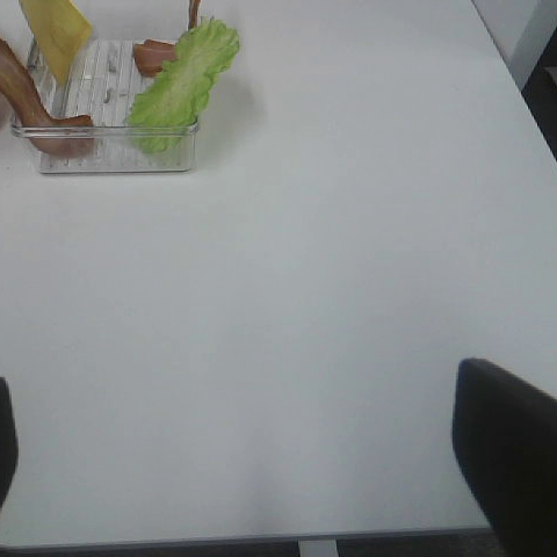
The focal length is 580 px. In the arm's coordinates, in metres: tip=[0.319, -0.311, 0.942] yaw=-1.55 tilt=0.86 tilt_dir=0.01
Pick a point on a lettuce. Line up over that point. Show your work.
Lettuce: pixel (182, 76)
Going straight down, the gripper lands at: (209, 510)
Gap right in the image ≈ -0.024 m
Gap up in the image ≈ 0.303 m
Image right, in the arm's axes = (cos(yaw), sin(yaw)) = (cos(-1.55), sin(-1.55)) = (0.021, -1.000)
Image up, in the arm's axes = (-sin(yaw), cos(yaw)) = (1.000, 0.021)
Move = gap right × image right + gap up × image up = -0.024 × (0.021, -1.000) + 0.303 × (1.000, 0.021) = (0.302, 0.030) m
Goal = tip + move = (0.319, -0.311) + (0.302, 0.030) = (0.621, -0.281) m
Distance to move = √(0.302² + 0.030²) = 0.303 m
Lined up before moving (within 0.02 m)? 0.303 ≥ 0.02, so no
